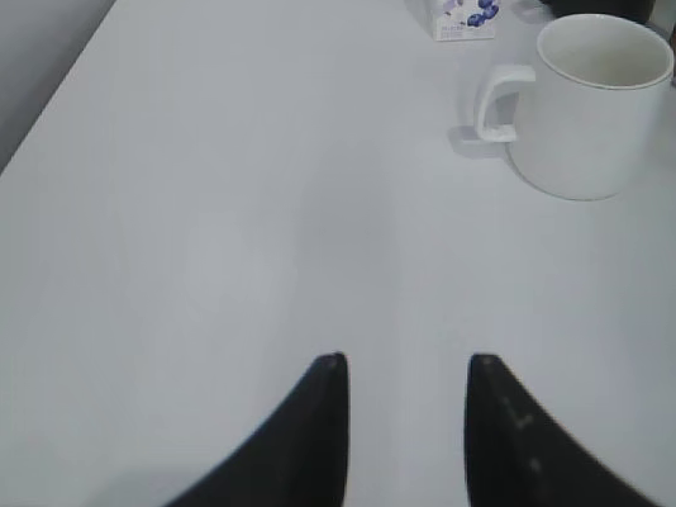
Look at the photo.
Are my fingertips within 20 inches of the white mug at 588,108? yep
